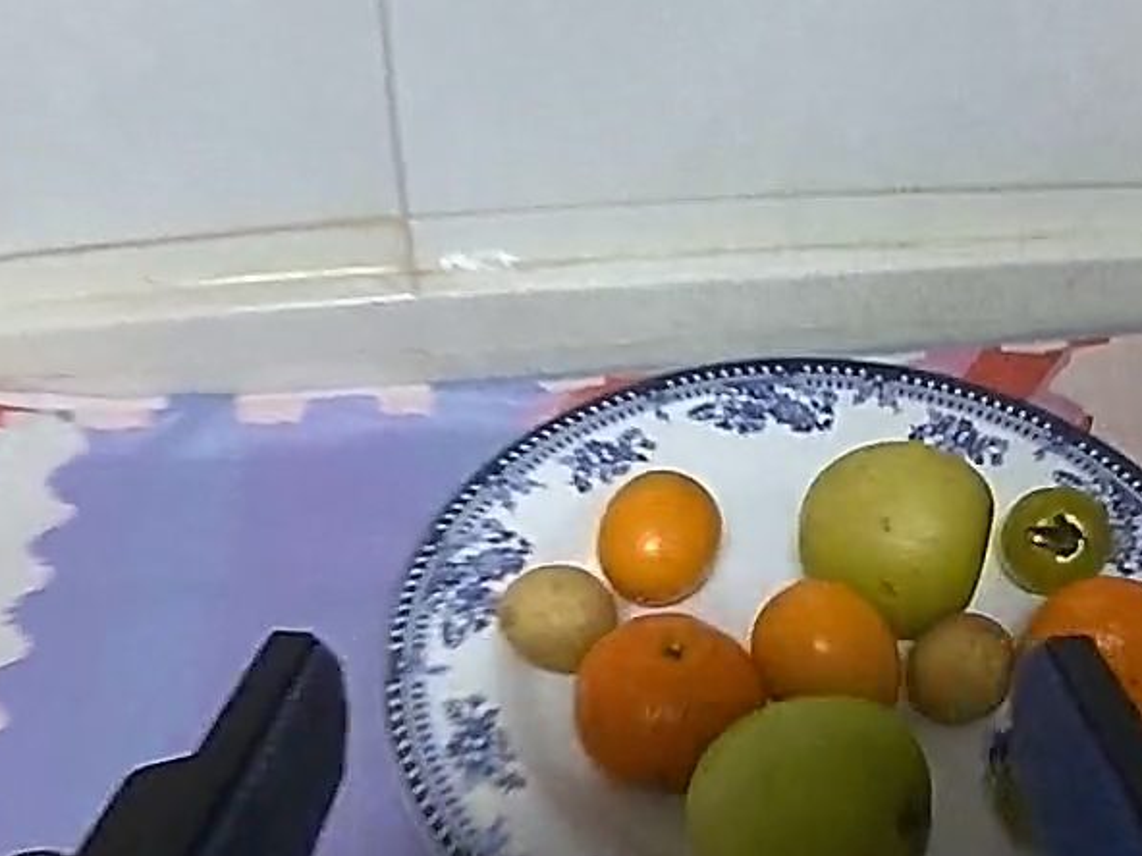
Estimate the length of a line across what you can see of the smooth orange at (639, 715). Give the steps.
Real size ≈ 3.9 cm
Edges: (596, 764), (716, 631)
Size in the image = √((716 - 596)² + (764 - 631)²) = 179 px
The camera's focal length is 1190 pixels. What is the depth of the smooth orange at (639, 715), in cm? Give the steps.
Distance from the camera = focal length · real size / size in the image = 1190 · 3.9 / 179 = 25.9 cm
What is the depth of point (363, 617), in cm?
29.8
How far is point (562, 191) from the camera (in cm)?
35.7
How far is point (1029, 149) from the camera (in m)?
0.369
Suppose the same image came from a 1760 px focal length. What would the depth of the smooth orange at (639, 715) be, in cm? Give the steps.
Distance from the camera = focal length · real size / size in the image = 1760 · 3.9 / 179 = 38.3 cm
